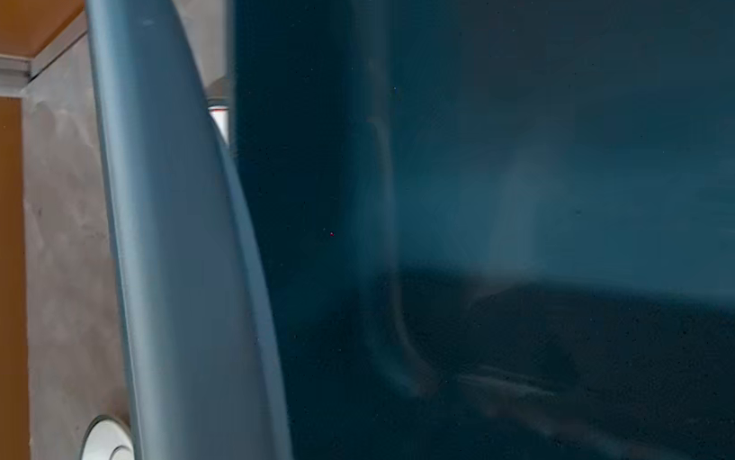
**Question:** How far are point x=658, y=28 and point x=323, y=353 from each other?
A) 8 centimeters B) 4 centimeters C) 16 centimeters D) 2 centimeters
**Answer:** C)

**Question:** Point x=703, y=6 to point x=472, y=442, how far?
A) 15 centimeters B) 7 centimeters C) 4 centimeters
**Answer:** A)

**Question:** Depth reading at point x=323, y=353?
A) 13 centimeters B) 26 centimeters
**Answer:** B)

**Question:** Could you estimate how far point x=374, y=112 is from the camera?
A) 53 centimeters B) 106 centimeters C) 209 centimeters D) 27 centimeters
**Answer:** D)

